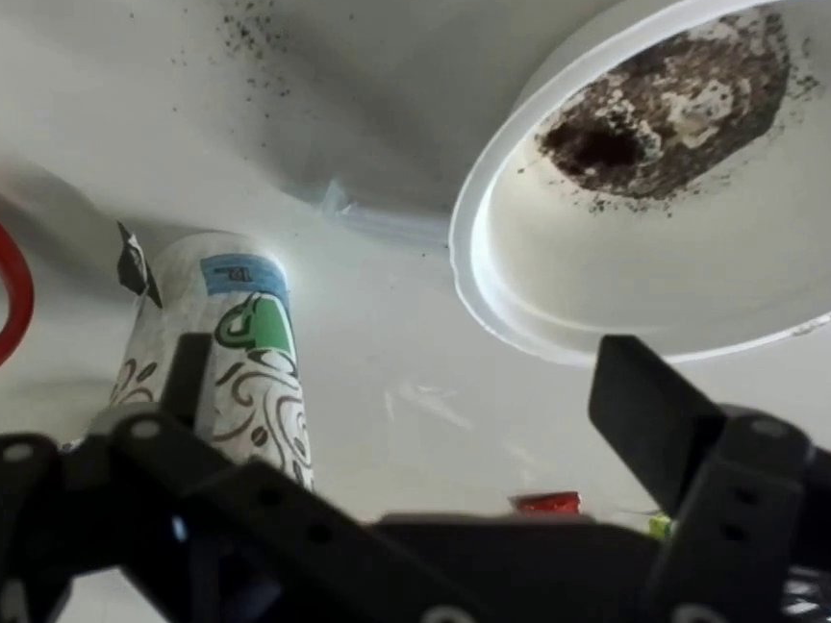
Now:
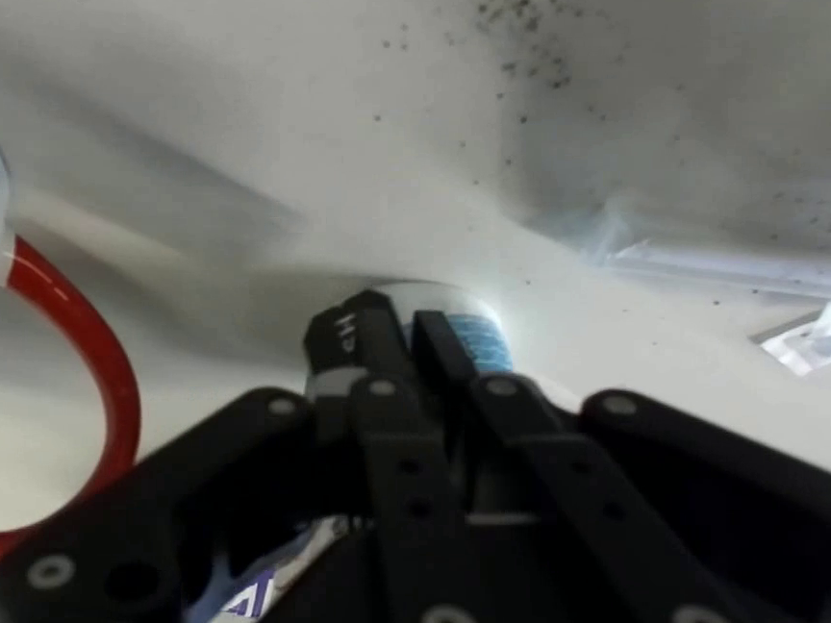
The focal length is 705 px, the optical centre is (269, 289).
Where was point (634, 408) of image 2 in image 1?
on the gripper
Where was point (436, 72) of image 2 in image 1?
[207, 81]
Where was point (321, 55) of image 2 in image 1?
[134, 65]
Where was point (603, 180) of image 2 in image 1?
[326, 160]
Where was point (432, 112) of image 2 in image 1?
[209, 108]
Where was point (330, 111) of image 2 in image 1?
[144, 102]
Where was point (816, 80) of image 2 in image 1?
[432, 101]
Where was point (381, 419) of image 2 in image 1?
on the gripper
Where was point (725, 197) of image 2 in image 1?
[404, 176]
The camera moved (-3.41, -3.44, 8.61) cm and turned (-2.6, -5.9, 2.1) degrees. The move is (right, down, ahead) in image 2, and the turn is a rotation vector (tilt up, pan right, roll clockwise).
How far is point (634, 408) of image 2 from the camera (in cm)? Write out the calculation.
Match in image 1: it moves with the camera, so can't triangulate
Depth by eye: about 11.8 cm
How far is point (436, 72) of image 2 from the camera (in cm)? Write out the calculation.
Match in image 1: (207, 81)
Lens distortion: small
Without the rotation = (207, 81) rotated by (2.6, 5.9, -2.1) degrees = (271, 48)
Shift in x = 271 - 436 = -165 px
Pixels from centre = 271 - 269 = 2 px
Depth = (focal length * move right - pixels from centre * move ahead) / shift = (705 * (-3.41) - 2 * 8.61) / (-165) = (-2404.05 - 17.22) / (-165) = -2421.27 / (-165) = 14.7 cm
